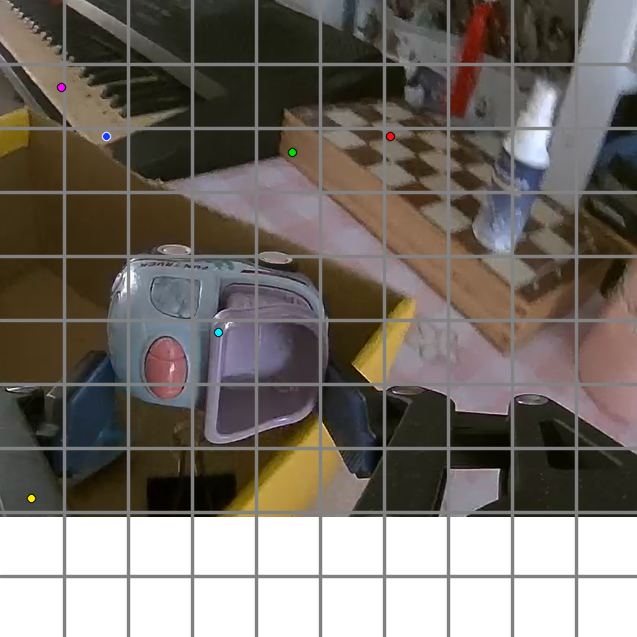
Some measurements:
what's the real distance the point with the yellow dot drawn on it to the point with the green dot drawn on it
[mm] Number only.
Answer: 475
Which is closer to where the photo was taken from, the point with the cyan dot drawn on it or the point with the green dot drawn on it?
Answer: point with the cyan dot drawn on it
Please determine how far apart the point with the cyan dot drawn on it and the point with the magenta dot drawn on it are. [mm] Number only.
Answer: 553
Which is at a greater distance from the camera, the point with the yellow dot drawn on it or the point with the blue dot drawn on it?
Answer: point with the blue dot drawn on it
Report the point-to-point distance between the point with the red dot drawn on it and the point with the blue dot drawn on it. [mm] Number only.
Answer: 257
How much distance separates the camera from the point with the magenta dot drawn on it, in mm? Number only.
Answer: 561
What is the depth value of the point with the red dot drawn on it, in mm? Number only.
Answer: 502
